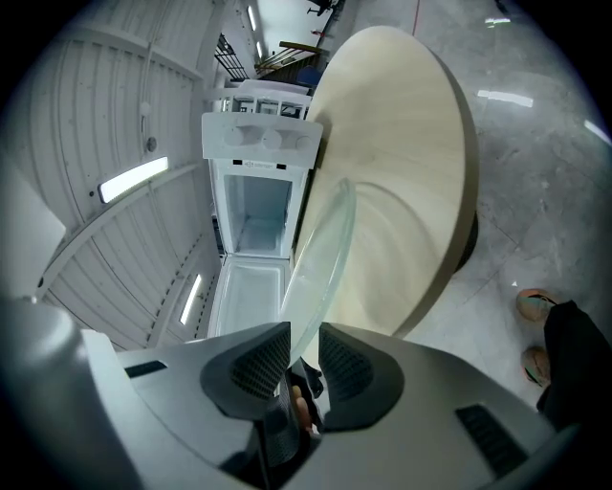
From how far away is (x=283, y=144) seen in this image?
0.814 feet

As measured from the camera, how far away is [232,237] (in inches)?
18.18

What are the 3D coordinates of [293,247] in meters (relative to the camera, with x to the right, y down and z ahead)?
(-0.035, -0.008, 0.538)

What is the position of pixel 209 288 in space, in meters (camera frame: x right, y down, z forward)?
(-2.908, 1.228, 4.003)

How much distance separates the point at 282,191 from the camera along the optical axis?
585 millimetres

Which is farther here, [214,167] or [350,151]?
[214,167]

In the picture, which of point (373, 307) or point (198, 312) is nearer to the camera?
point (373, 307)

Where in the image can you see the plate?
(326, 257)

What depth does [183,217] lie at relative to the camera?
8.454ft

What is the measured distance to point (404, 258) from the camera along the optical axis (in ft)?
0.320

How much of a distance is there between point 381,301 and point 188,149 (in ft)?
12.882

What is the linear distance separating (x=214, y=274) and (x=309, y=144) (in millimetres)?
5029

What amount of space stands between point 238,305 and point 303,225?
315 mm

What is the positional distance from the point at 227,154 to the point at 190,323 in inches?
163.49

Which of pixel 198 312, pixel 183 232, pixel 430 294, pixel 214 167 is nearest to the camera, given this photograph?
pixel 430 294

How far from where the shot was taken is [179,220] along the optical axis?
2.441m

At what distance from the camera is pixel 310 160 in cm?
28.0

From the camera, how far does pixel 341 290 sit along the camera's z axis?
0.644 ft
